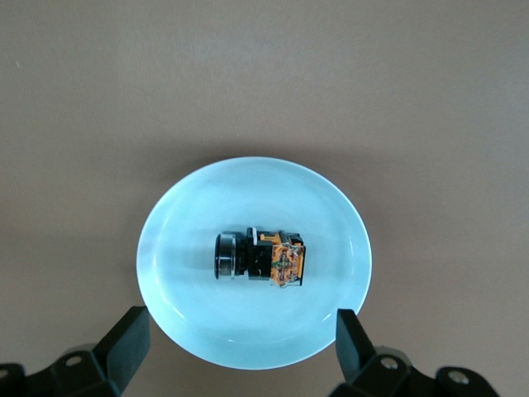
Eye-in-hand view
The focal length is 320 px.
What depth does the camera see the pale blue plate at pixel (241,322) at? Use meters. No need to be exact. 0.28m
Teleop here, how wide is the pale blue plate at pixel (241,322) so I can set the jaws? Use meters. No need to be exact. 0.18m
